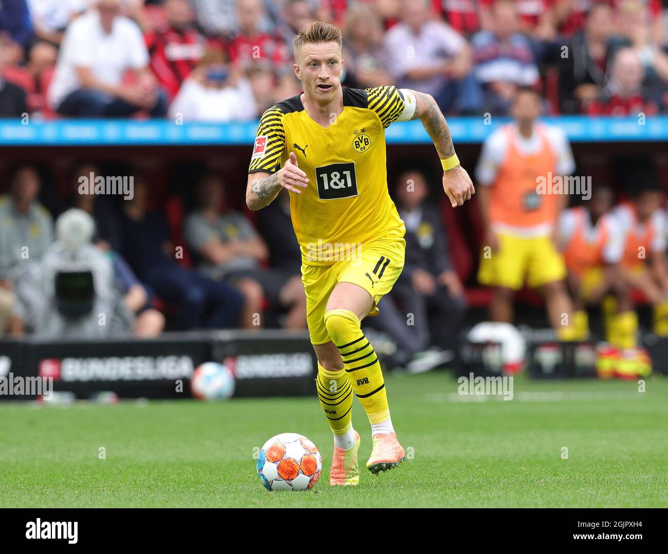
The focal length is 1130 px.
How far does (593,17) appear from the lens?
17141 millimetres

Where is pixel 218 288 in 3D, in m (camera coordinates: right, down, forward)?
(-1.49, 0.15, 14.42)

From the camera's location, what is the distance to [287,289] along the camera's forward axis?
48.9 feet

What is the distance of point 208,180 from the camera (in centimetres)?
1540

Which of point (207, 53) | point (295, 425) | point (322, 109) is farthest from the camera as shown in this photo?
point (207, 53)

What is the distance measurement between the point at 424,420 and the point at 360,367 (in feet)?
13.6

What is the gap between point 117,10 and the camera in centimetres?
1440

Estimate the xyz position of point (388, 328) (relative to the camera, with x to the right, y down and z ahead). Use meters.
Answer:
(0.72, 0.69, 15.00)

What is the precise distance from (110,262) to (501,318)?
5182 mm

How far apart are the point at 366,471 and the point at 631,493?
6.39ft

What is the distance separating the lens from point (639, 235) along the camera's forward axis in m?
16.6

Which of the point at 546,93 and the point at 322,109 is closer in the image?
the point at 322,109

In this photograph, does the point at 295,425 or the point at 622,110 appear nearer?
the point at 295,425

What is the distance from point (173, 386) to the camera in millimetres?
12336

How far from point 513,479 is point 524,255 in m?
9.08

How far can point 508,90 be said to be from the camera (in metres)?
15.9

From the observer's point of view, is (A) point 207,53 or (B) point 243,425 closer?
(B) point 243,425

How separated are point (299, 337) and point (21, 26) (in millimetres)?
5843

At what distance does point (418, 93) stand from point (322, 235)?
1.01 metres

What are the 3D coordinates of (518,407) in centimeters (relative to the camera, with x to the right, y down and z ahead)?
(185, 131, 1130)

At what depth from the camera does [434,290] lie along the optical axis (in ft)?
52.3

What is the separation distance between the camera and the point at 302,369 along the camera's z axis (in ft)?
41.3

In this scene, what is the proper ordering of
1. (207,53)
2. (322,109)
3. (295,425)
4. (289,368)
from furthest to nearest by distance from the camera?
(207,53)
(289,368)
(295,425)
(322,109)
